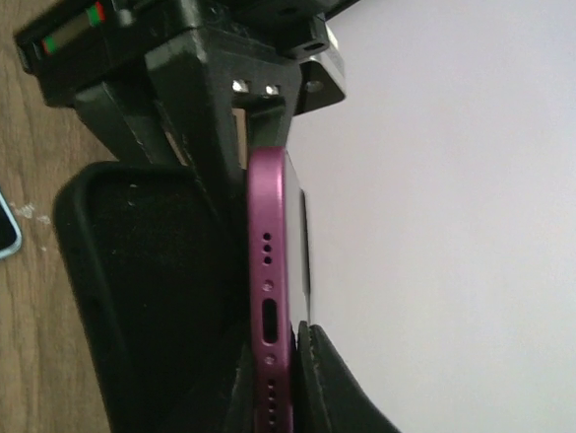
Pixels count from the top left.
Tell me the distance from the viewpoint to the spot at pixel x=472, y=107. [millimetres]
531 mm

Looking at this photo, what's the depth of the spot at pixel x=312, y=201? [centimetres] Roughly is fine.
64 cm

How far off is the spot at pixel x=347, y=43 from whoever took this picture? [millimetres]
654 mm

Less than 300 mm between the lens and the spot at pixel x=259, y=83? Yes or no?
yes

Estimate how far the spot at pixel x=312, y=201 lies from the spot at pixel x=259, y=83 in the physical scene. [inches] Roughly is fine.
20 in

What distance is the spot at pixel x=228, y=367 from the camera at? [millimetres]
69 mm

